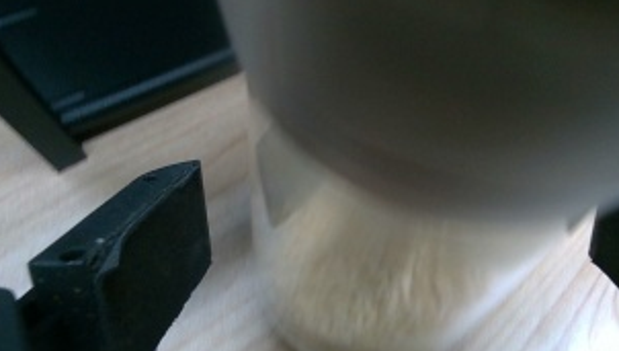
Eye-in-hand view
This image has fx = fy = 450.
the spot at (507, 343) distance to camera: 12.2 cm.
the spot at (542, 335) camera distance: 12.3 cm.
depth of the spot at (535, 333): 12.3 cm.
